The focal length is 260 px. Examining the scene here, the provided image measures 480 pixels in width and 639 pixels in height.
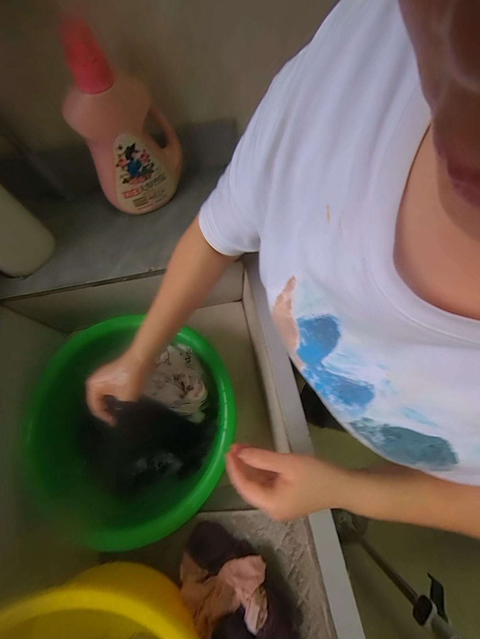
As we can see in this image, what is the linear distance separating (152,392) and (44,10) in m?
0.415

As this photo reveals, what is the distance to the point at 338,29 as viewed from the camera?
0.156m

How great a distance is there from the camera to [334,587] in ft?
2.052

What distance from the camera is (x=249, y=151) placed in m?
0.227

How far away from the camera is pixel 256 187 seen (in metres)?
0.232

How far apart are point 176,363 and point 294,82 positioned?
40.1cm

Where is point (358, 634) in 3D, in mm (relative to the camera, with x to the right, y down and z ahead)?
(244, 648, 532)

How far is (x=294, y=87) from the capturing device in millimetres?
184

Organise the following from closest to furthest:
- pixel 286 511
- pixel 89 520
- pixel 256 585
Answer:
pixel 286 511, pixel 256 585, pixel 89 520

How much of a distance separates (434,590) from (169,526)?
1.907 feet

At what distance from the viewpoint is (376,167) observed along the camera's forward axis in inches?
6.17

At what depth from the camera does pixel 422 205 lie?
0.463ft

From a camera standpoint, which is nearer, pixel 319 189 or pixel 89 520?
pixel 319 189

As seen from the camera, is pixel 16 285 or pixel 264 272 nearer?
pixel 264 272

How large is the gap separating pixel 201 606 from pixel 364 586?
0.691 m

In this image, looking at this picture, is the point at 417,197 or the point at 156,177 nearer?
the point at 417,197

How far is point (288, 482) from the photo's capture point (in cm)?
27.2

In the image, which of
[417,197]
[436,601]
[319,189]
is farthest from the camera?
[436,601]

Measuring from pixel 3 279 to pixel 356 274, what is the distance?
0.558 meters

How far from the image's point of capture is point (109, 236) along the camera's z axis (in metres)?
0.484

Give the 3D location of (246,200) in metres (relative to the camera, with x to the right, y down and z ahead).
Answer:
(0.007, -0.118, 0.255)

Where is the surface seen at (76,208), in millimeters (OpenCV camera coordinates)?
(-309, -209, 489)

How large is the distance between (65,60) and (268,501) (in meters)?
0.560
